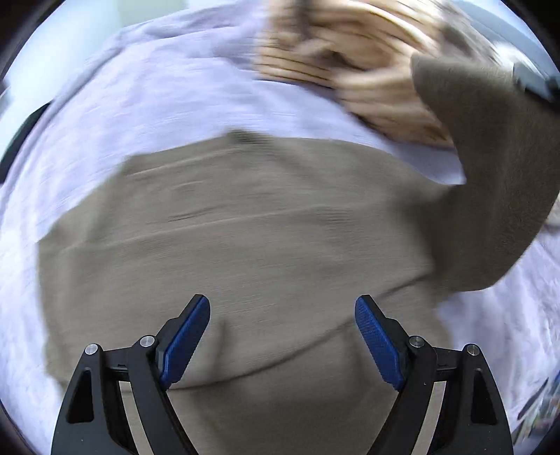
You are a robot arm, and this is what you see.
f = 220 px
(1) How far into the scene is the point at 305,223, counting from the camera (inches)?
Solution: About 6.4in.
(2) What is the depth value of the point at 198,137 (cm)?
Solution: About 20.5cm.
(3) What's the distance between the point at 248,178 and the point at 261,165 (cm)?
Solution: About 1.8cm.
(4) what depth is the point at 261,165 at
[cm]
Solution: About 18.2cm.
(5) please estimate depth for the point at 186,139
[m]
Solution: About 0.205m.
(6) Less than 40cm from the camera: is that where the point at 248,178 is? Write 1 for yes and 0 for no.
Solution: 1
